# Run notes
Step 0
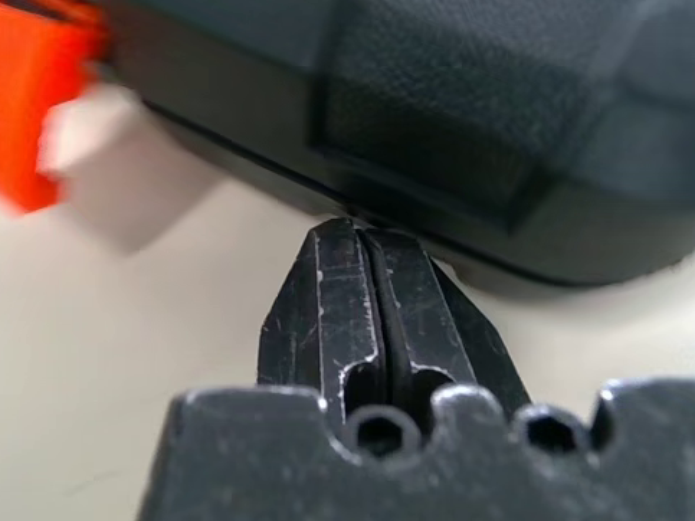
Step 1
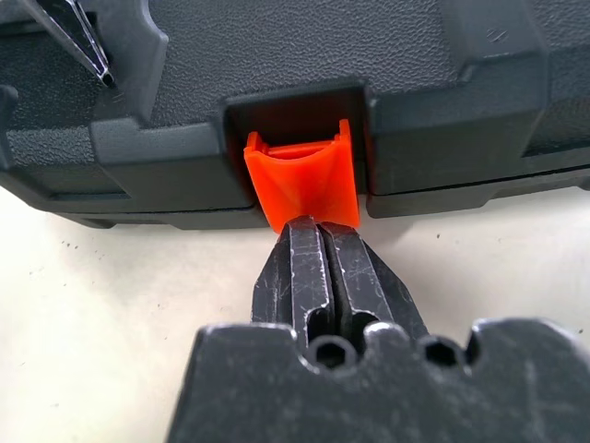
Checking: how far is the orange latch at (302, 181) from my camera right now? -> 88 mm
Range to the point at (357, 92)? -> 83 mm
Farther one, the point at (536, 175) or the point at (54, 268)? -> the point at (54, 268)
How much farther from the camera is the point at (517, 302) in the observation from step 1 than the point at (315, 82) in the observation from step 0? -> 33 mm
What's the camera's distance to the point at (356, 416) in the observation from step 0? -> 56 mm
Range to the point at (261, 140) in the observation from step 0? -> 91 mm
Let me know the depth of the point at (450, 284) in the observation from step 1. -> 111 mm
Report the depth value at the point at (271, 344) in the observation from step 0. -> 68 mm
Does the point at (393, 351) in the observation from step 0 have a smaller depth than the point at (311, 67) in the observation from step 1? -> yes
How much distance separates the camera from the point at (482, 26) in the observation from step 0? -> 67 mm
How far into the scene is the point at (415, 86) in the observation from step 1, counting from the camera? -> 79 mm
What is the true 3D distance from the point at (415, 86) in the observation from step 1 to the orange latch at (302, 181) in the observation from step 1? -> 33 mm
